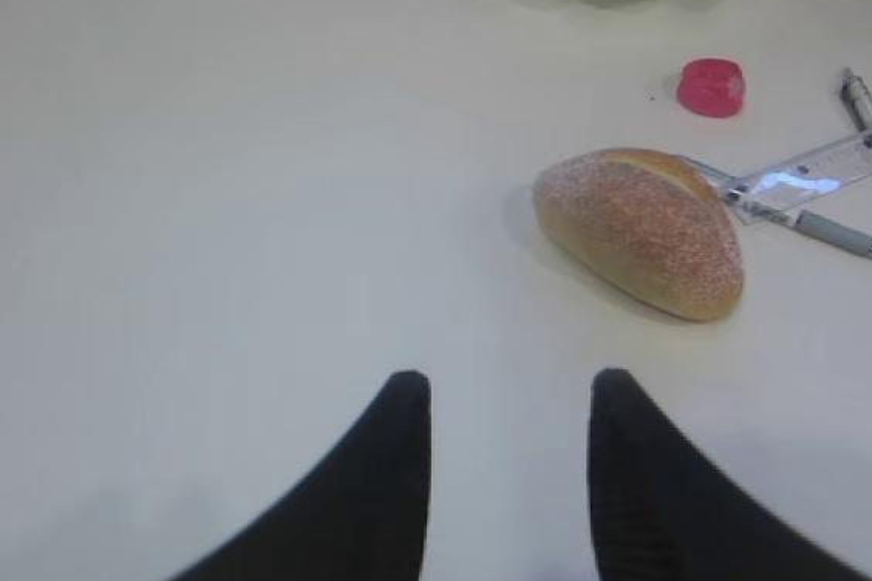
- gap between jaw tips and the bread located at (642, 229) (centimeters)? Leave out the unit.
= 24.6
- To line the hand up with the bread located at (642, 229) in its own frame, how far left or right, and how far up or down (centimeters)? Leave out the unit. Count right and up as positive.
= [6.5, -5.7]
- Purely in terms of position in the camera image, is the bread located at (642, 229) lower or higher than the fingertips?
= higher
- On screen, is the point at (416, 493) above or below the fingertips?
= below
